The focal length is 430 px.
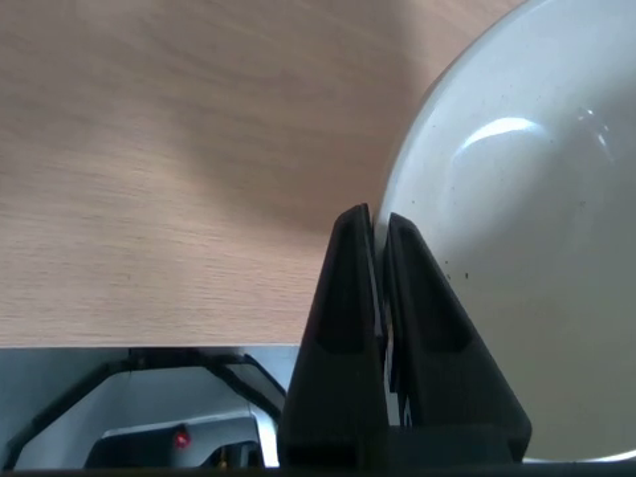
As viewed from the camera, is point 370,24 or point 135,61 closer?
point 135,61

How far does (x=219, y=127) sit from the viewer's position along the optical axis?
155mm

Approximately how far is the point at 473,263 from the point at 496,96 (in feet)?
0.192

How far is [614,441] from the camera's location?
132 millimetres

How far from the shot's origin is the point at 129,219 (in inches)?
5.67

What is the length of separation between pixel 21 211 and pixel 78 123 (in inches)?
1.18

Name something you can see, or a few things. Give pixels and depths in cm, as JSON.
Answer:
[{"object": "bowl", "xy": [583, 252], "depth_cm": 16.2}, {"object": "counter", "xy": [119, 158], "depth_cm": 13.9}]

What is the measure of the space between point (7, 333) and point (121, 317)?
1.21 inches

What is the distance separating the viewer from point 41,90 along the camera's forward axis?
126mm

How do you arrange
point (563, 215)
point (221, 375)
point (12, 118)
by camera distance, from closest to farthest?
point (12, 118) → point (563, 215) → point (221, 375)

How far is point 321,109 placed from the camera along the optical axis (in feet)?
0.573

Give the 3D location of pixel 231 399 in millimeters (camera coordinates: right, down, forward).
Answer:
(-152, 282, 761)

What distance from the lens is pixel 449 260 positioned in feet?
0.502

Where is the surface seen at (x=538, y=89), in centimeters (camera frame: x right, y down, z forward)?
(7.3, -4.9, 13.9)

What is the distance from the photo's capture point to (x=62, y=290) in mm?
137

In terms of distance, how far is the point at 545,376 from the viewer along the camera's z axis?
147 millimetres

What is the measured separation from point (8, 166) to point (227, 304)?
81 millimetres

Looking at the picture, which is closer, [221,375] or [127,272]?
[127,272]
